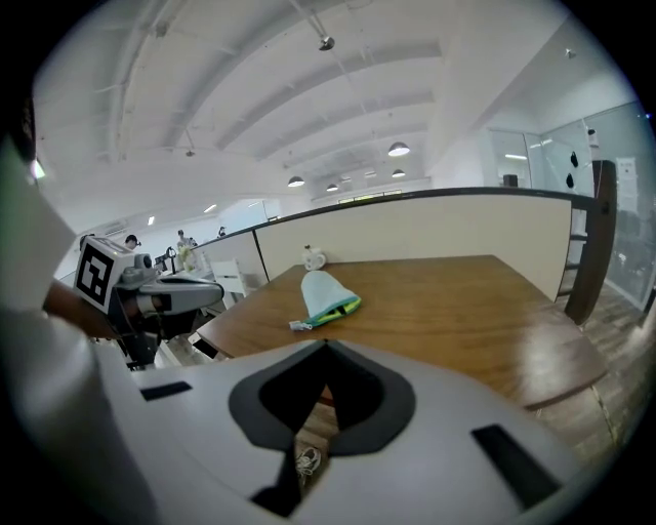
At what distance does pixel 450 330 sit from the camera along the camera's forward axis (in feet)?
0.790

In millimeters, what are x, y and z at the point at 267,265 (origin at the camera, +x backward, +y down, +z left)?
(-995, 18, 430)

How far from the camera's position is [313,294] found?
0.413 m

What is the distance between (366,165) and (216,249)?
235.23 inches

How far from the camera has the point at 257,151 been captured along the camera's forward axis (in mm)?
3965

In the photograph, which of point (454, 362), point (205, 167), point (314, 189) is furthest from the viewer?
point (314, 189)

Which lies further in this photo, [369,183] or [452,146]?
[369,183]

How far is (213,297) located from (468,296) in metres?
0.523

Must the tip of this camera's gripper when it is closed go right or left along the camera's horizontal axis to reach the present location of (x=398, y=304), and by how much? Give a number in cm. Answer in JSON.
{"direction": "right", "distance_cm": 17.8}

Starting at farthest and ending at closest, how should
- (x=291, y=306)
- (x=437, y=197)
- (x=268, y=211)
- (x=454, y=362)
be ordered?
(x=268, y=211) > (x=437, y=197) > (x=291, y=306) > (x=454, y=362)

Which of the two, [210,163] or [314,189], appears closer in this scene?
[210,163]

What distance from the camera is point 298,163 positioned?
5000 mm

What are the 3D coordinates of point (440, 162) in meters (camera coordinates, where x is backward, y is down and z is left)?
(-3.350, -2.815, -3.078)

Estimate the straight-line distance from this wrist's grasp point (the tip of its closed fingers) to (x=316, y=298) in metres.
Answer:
0.297

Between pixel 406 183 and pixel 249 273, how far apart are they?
5927 mm

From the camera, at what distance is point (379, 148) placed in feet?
14.411

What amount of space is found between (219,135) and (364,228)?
16.295 ft

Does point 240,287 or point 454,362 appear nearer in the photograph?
point 454,362

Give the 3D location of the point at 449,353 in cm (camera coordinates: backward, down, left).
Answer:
(-19.9, 15.2, -19.9)

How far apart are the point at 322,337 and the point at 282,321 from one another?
5.50 inches

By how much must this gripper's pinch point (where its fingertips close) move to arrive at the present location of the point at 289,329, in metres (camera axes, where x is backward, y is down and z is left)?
(-0.247, 0.112, 0.094)

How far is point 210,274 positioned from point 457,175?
16.006 ft

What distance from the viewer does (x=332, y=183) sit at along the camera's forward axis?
5933 millimetres

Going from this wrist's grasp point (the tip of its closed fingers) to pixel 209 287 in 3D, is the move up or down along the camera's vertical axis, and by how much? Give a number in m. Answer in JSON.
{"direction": "up", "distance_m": 0.021}

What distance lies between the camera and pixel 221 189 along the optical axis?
12.270ft

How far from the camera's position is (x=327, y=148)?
439.0 cm

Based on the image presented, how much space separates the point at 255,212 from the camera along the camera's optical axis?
17.408 feet
